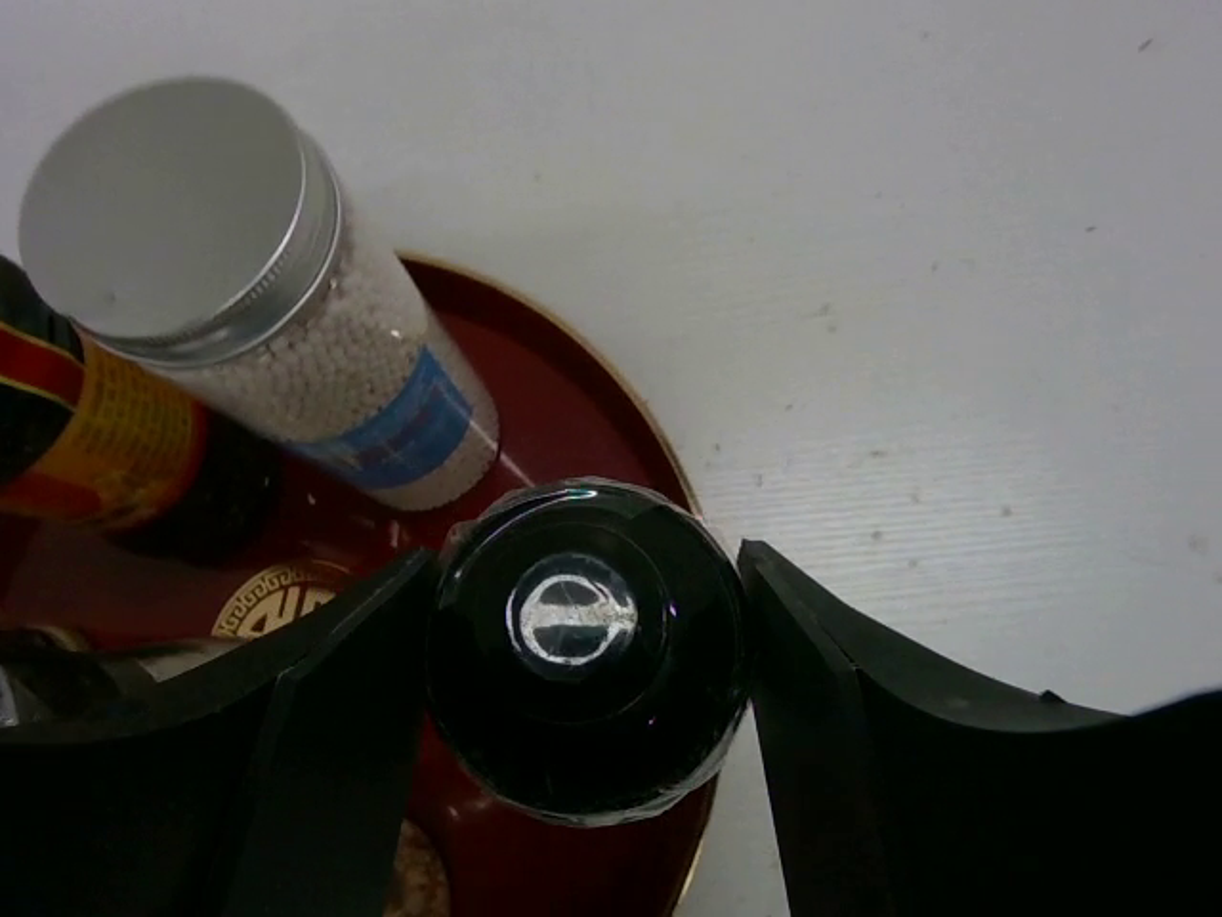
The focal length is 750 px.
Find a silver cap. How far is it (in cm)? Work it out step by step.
Location: (184, 220)
Edge pixels: (66, 314), (296, 128)
Span in the image = √((296 − 66)² + (314 − 128)²) = 296 px
Real span ≈ 5.4 cm
Distance from the camera = focal length × real span / span in the image = 750 × 5.4 / 296 = 13.7 cm
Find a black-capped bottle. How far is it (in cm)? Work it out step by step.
Location: (592, 644)
Edge pixels: (556, 819), (625, 486)
Span in the image = √((625 − 556)² + (819 − 486)²) = 340 px
Real span ≈ 5.7 cm
Distance from the camera = focal length × real span / span in the image = 750 × 5.7 / 340 = 12.6 cm
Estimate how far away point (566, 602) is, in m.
0.12
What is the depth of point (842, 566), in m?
0.26
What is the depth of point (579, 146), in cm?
31.5
